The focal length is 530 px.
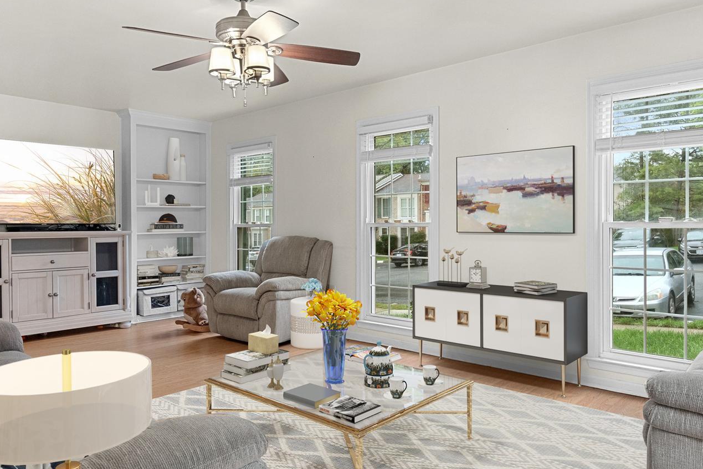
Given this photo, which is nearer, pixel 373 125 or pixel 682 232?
pixel 682 232

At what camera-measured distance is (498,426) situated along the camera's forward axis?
123 inches

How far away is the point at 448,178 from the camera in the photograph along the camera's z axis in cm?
473

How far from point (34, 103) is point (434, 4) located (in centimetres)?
481

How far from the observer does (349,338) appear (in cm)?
541

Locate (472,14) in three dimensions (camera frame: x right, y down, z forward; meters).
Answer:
(0.80, -1.47, 3.51)

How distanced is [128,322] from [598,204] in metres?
5.14

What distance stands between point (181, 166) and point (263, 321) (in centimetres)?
279

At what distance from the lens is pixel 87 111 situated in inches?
249

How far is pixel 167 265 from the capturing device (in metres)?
6.89

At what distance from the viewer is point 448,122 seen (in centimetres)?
470

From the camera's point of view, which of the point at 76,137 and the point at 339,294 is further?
the point at 76,137

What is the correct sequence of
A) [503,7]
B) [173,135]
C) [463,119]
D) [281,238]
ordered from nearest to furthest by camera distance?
[503,7]
[463,119]
[281,238]
[173,135]

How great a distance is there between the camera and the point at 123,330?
5.99 meters

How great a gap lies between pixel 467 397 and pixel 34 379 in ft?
7.96

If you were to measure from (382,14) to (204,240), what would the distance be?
181 inches

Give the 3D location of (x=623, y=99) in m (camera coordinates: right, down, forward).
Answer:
(1.95, -0.97, 3.79)

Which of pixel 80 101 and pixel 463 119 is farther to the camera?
pixel 80 101

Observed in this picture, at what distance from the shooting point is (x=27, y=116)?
19.2 feet

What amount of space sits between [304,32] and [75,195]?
144 inches

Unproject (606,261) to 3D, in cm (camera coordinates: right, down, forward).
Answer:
(187, 20, 389)

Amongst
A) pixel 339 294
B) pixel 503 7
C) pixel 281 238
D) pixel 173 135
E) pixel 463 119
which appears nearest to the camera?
pixel 339 294

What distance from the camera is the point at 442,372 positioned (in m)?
4.23
